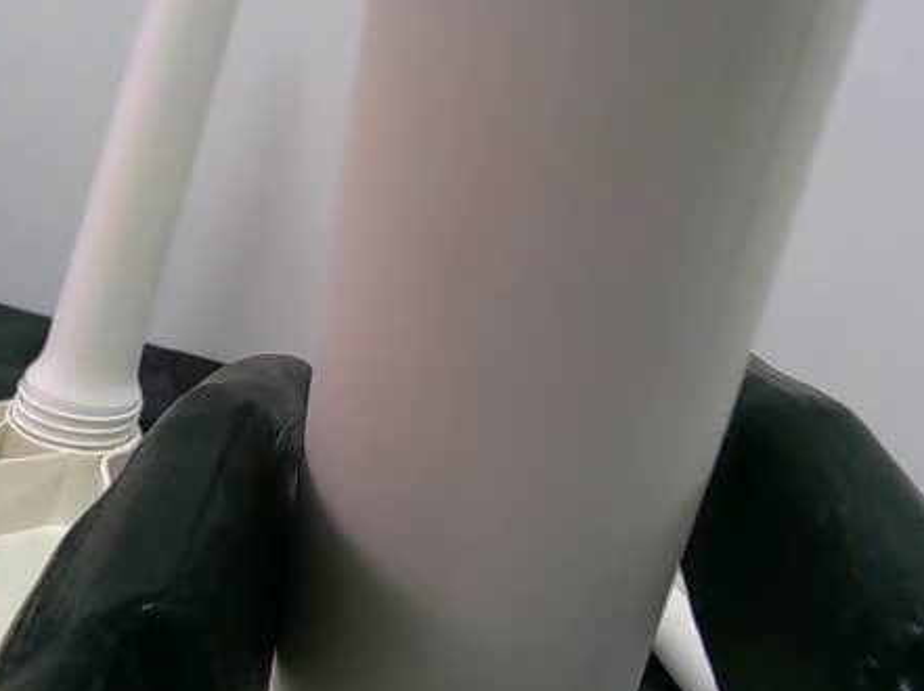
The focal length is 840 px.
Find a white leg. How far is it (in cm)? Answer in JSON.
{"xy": [558, 185], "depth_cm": 5.7}
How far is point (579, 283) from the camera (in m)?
0.059
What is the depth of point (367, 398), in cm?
6.5
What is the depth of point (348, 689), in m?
0.073
